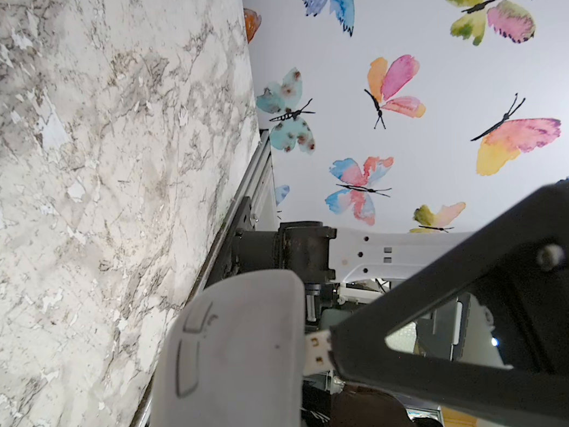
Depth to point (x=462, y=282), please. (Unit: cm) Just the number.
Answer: 10.2
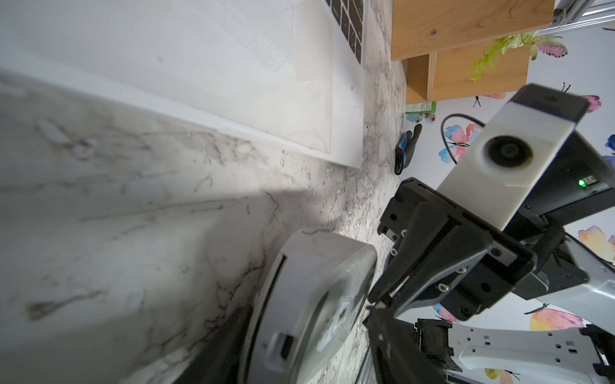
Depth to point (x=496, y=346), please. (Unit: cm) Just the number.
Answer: 38.0
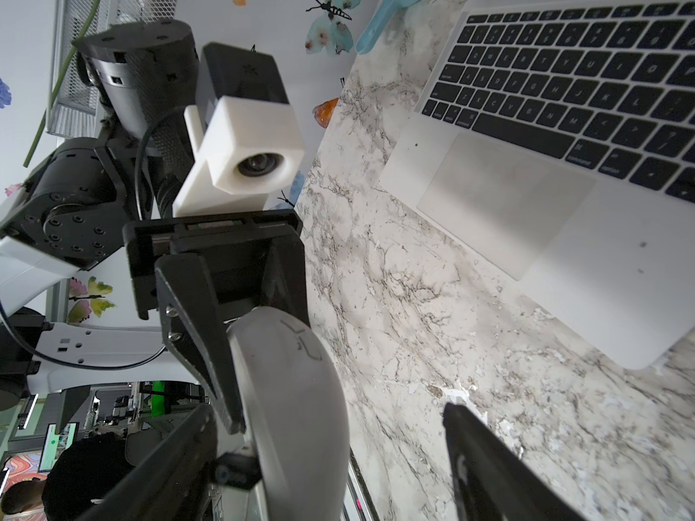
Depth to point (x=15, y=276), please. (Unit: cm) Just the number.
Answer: 18.7
